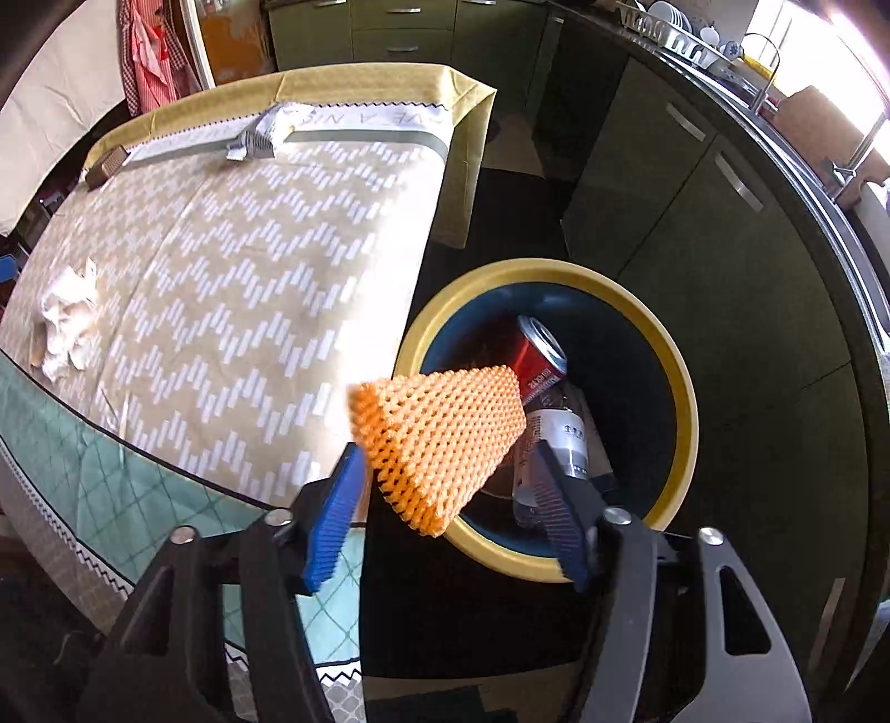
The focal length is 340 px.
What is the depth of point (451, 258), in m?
1.025
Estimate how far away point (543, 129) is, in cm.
114.6
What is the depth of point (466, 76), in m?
0.288
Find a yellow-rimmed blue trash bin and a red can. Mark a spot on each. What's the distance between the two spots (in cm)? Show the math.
Yellow-rimmed blue trash bin: pixel (628, 367), depth: about 27.0 cm
Red can: pixel (535, 355), depth: about 25.7 cm
Offset across the image: about 9.2 cm
Depth offset = 27.0 - 25.7 = 1.3 cm
Straight-line distance = sqrt(offset across the image^2 + depth offset^2) = sqrt(9.2^2 + 1.3^2) = 9.3 cm
